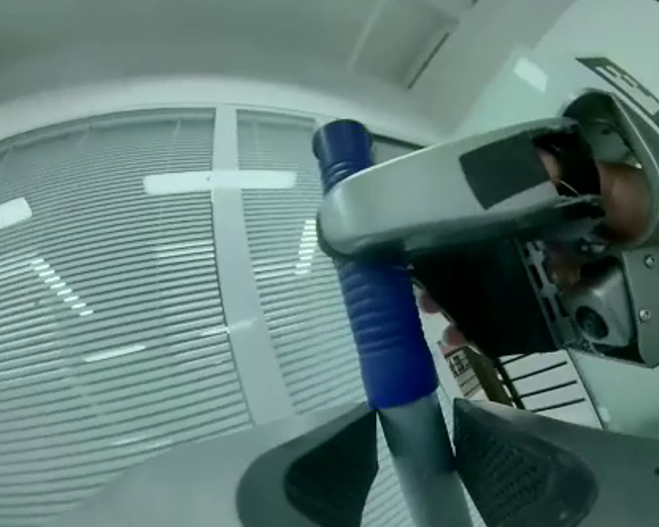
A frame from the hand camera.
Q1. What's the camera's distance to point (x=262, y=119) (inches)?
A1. Around 42.7 in.

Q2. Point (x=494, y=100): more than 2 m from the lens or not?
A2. No.

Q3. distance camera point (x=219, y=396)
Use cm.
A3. Around 47.8 cm.

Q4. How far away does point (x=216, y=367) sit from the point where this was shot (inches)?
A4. Around 20.1 in.

